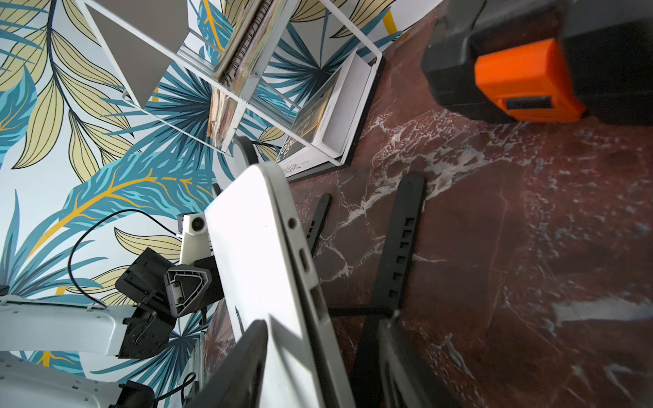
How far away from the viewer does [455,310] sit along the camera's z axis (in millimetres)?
150

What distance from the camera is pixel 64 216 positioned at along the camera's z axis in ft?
1.950

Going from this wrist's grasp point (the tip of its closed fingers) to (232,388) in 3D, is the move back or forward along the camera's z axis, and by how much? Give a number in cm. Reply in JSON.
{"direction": "back", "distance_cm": 3.2}

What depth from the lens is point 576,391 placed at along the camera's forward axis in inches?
3.90

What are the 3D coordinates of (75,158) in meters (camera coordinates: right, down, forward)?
(-0.650, -0.103, 0.606)

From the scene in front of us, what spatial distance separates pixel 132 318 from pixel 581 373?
519 millimetres

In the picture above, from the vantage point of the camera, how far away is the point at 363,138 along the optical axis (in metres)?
0.354

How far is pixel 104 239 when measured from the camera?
2.067 feet

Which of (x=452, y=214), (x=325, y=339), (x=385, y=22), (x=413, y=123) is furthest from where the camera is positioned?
(x=385, y=22)

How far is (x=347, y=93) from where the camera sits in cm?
36.6

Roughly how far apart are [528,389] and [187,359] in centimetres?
88.8

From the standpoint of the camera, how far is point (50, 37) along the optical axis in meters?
0.590

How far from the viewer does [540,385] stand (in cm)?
10.8

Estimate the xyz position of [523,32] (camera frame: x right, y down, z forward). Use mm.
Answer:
(97, -75, 109)

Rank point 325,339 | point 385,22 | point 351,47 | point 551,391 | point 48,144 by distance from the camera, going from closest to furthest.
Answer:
point 325,339 → point 551,391 → point 385,22 → point 351,47 → point 48,144

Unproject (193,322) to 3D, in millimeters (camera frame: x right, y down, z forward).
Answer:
(-406, 363, 733)

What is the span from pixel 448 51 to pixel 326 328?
0.535ft

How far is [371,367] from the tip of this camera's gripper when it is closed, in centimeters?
11.8

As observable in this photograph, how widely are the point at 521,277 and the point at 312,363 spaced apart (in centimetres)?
12.9

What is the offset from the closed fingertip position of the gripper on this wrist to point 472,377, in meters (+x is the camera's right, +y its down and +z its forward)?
(0.085, 0.043, 0.035)

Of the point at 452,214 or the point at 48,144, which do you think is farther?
the point at 48,144

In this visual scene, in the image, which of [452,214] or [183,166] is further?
[183,166]

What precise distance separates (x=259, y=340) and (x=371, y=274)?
0.521 feet

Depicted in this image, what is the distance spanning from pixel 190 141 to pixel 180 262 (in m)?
0.517

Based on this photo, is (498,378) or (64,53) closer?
(498,378)

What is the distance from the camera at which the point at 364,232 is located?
26.1 centimetres

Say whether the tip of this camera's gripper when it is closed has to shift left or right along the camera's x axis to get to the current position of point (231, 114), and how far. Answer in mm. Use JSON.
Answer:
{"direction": "left", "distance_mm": 132}
